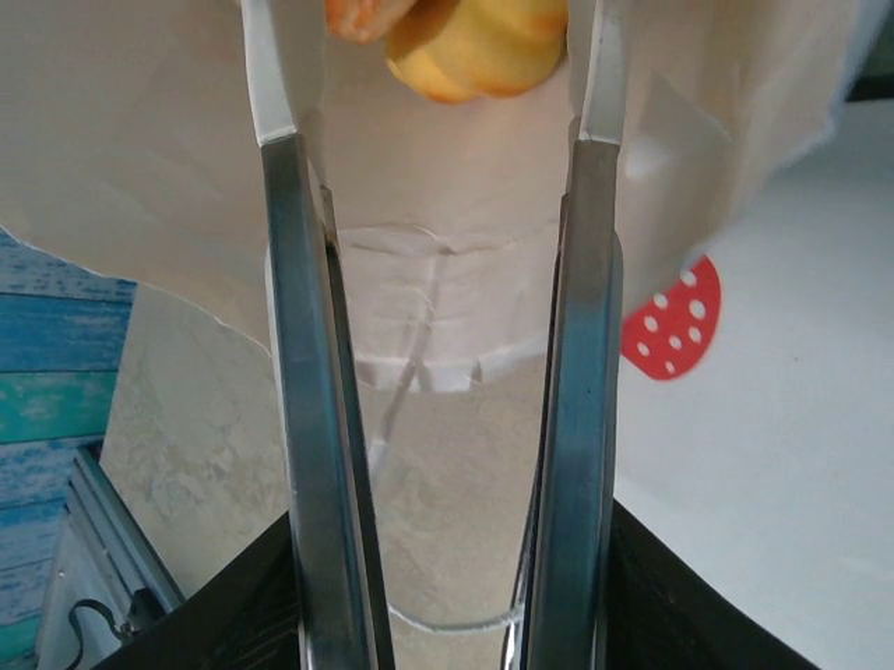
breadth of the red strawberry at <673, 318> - 0.03 m
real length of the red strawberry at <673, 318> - 0.04 m
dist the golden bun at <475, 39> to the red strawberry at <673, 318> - 0.12 m
